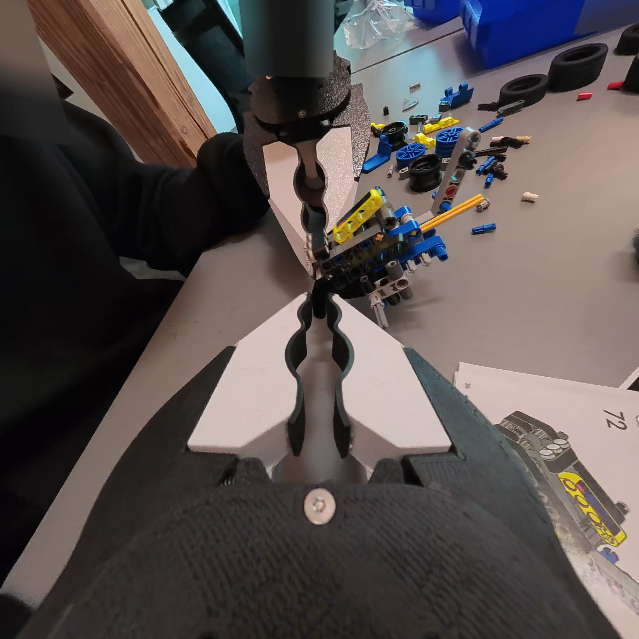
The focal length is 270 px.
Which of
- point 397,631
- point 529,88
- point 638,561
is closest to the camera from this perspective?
point 397,631

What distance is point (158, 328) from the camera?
28.3 cm

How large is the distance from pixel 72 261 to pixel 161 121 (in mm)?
651

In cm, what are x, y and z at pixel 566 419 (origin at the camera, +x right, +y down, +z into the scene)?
(11.5, 4.7, 12.5)

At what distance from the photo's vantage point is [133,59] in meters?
0.606

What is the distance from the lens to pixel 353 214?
14.1 cm

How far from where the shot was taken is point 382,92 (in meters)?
0.457

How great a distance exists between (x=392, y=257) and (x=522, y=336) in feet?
0.295

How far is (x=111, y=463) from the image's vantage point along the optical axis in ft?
0.672

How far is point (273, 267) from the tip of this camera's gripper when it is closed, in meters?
0.140

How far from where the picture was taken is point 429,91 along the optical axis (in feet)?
1.292

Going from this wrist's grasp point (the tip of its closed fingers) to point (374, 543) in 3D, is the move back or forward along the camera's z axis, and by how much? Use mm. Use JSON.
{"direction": "back", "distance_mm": 108}

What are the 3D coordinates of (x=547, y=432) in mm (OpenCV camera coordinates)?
(105, 52, 123)

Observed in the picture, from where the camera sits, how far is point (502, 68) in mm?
357

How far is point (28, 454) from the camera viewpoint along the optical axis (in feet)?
0.721

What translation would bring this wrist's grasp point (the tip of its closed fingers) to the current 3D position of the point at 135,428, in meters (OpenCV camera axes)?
(-0.148, 0.102, 0.063)

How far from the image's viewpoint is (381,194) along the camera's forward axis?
14.2cm

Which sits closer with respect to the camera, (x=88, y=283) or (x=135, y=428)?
(x=135, y=428)

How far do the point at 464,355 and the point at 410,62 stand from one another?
60.0 cm

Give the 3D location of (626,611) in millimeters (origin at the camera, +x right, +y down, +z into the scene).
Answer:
(96, 92, 84)

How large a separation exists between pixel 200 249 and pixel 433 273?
0.288m

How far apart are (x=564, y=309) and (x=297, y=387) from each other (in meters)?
0.171

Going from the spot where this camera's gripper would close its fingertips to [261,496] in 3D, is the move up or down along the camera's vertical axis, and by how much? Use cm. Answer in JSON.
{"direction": "down", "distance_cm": 4.8}

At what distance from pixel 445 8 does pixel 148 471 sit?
0.853m

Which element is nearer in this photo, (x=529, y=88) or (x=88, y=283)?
(x=88, y=283)

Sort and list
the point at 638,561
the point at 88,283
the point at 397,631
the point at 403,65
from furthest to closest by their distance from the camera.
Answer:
the point at 403,65, the point at 88,283, the point at 638,561, the point at 397,631

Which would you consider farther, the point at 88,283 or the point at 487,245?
the point at 88,283
